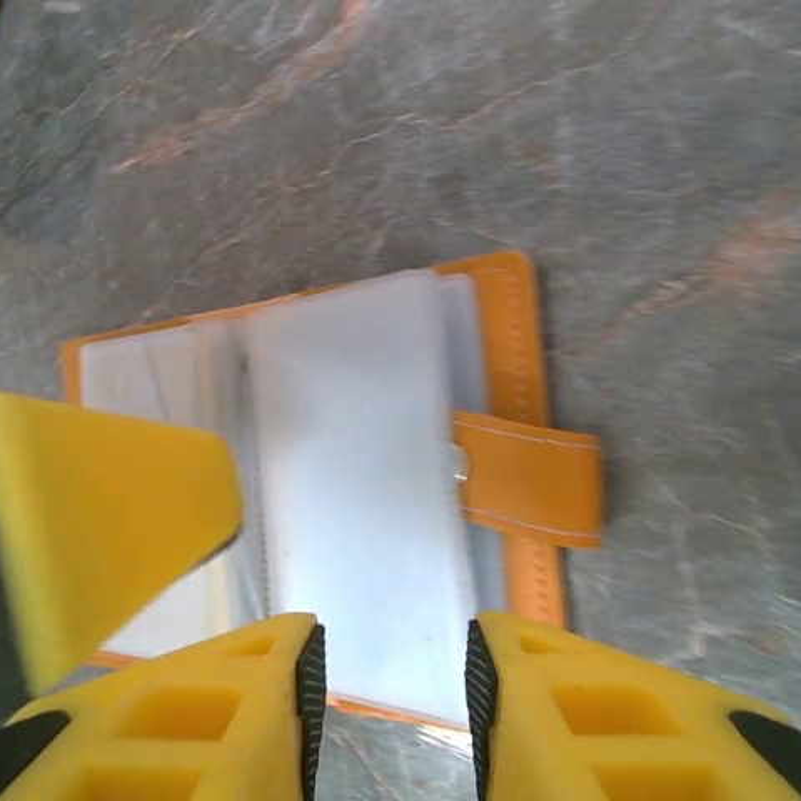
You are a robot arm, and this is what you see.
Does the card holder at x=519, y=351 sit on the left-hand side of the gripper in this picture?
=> no
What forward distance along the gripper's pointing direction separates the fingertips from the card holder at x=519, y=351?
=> Around 6.1 centimetres to go.
